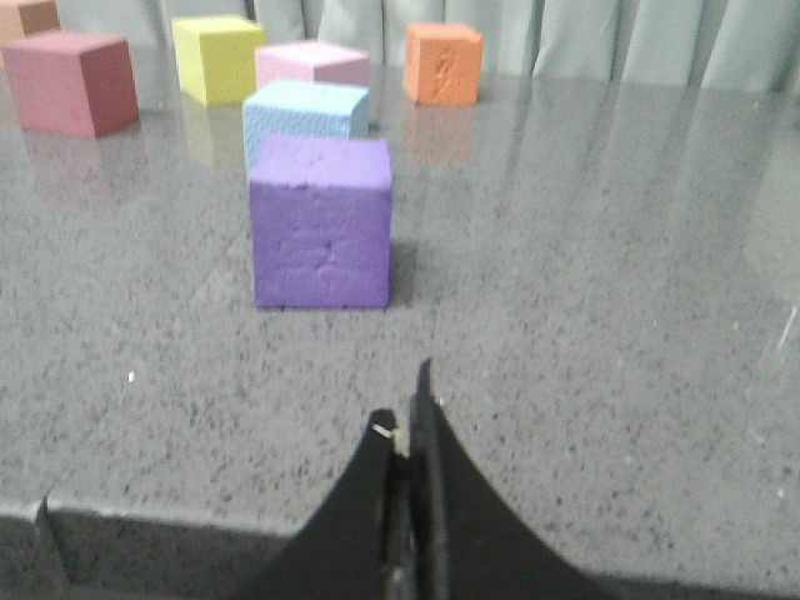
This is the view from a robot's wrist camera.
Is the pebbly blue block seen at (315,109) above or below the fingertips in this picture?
The pebbly blue block seen at (315,109) appears above the fingertips in the picture.
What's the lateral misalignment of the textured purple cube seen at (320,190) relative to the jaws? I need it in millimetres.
The arm's lateral step to align the jaws with the textured purple cube seen at (320,190) is 34 millimetres to the left.
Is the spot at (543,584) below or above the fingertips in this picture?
The spot at (543,584) appears below the fingertips in the picture.
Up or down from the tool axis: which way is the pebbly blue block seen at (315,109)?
In the gripper's own frame, the vertical direction toward the pebbly blue block seen at (315,109) is up.
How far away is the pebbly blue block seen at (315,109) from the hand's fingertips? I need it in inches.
The straight-line distance between the gripper tips and the pebbly blue block seen at (315,109) is 10.2 inches.
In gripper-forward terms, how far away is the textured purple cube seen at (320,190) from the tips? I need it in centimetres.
Only counting the approach direction, the textured purple cube seen at (320,190) is forward of the fingertip plane by 14.7 centimetres.
